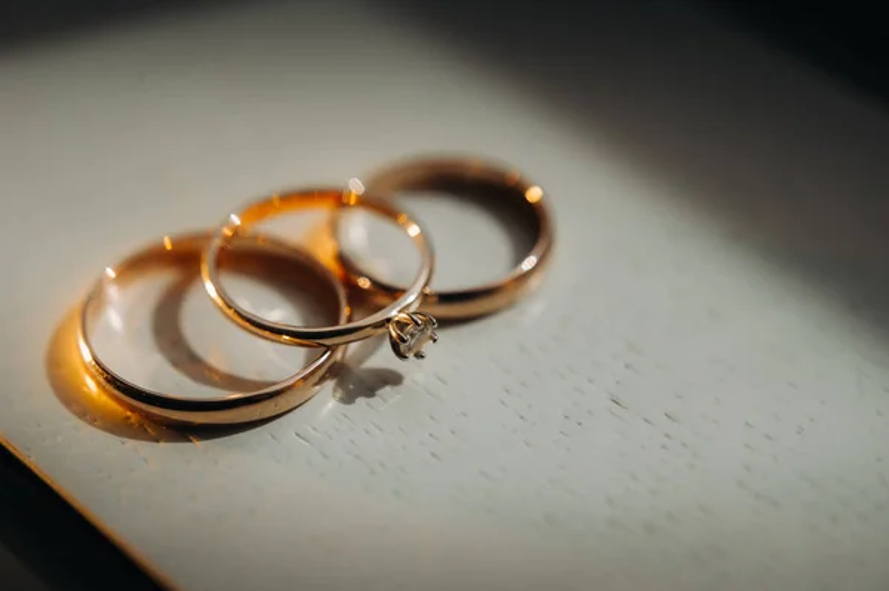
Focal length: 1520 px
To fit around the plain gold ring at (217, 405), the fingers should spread 0.8 in.
